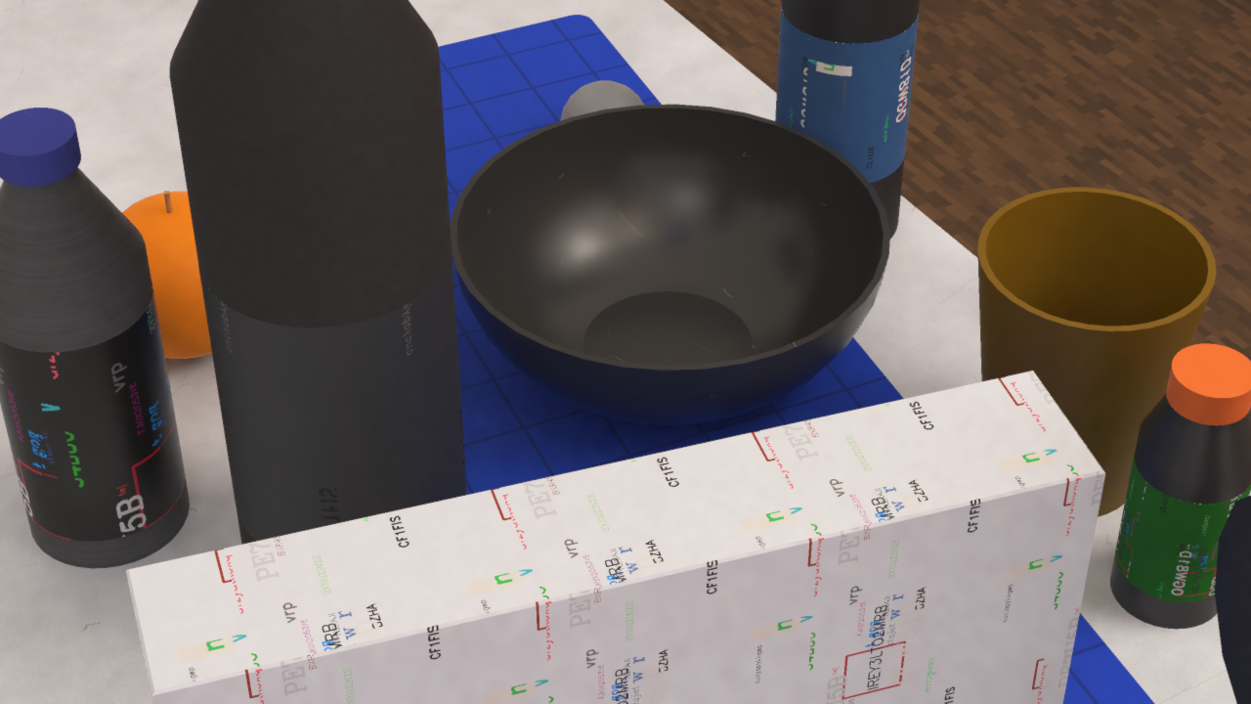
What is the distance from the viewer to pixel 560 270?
1.010m

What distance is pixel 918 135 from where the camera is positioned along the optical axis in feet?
8.236

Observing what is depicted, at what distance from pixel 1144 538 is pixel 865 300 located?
0.484 ft

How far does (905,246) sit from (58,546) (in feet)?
1.334

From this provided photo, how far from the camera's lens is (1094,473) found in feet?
2.177

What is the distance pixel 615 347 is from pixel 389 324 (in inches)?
9.09

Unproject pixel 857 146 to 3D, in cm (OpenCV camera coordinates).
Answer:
(10.3, -9.1, 100.2)

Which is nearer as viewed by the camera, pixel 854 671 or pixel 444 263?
pixel 854 671

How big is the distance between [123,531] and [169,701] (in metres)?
0.288

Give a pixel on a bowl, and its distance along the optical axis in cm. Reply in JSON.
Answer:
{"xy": [669, 259], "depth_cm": 102.5}

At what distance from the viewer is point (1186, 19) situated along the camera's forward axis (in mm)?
2696

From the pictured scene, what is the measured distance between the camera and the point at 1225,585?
71.2 cm

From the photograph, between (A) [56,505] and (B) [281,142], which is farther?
(A) [56,505]

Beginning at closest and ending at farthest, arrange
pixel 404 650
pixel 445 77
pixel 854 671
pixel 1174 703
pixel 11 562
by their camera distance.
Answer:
1. pixel 404 650
2. pixel 854 671
3. pixel 1174 703
4. pixel 11 562
5. pixel 445 77

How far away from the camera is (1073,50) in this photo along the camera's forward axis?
2643mm

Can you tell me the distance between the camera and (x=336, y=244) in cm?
73.8

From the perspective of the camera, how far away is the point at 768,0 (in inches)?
107.43

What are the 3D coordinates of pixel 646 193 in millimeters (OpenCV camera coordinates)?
(10, -72, 1028)
